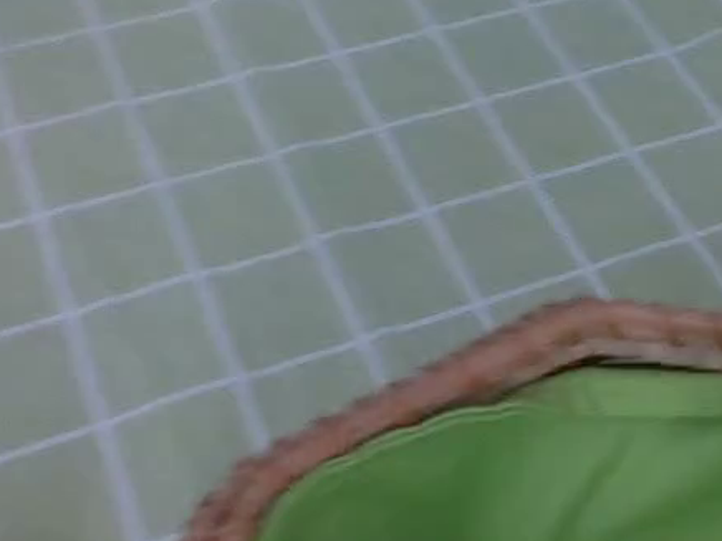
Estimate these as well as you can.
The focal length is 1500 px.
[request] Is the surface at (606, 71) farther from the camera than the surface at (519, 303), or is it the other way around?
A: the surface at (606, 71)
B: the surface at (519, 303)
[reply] A
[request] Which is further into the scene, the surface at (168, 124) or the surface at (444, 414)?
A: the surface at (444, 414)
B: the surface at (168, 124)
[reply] B
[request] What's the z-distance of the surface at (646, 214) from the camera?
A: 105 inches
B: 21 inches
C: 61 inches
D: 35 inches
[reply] B
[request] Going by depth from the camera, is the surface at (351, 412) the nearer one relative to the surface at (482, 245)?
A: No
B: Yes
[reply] B
